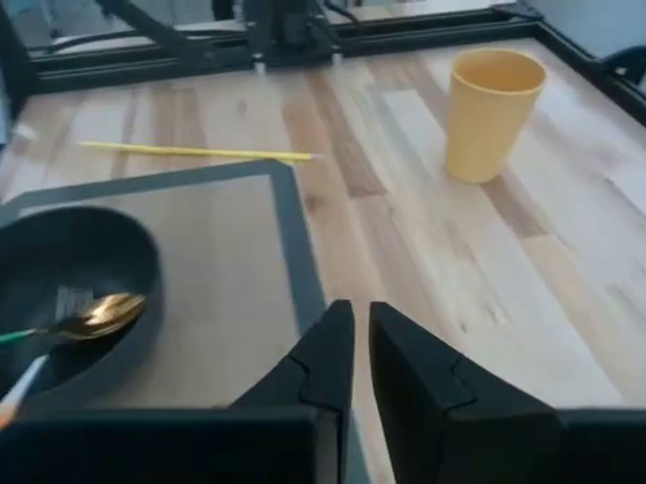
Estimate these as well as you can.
Q1. Find the distance between the point at (132, 421) and the camera. In centimeters, please.
A1. 3.4 centimeters

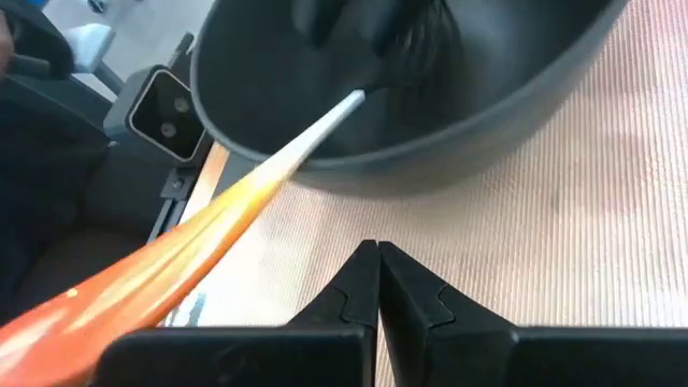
Q2. Find the distance between the point at (26, 256) and the camera. In centimeters, please.
A2. 54.6 centimeters

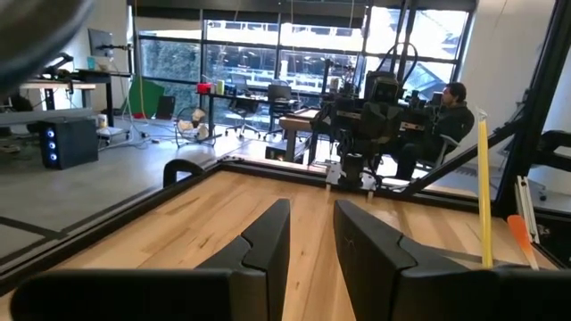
Q3. Find the distance between the point at (30, 152) and the camera. In centimeters, please.
A3. 340.1 centimeters

